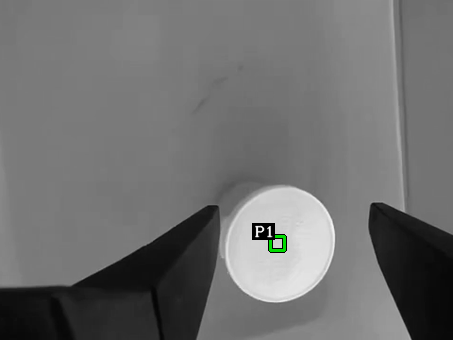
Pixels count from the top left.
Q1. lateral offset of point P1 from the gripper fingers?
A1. Left: 0.8 cm.

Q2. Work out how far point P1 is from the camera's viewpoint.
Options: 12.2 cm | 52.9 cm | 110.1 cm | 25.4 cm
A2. 12.2 cm

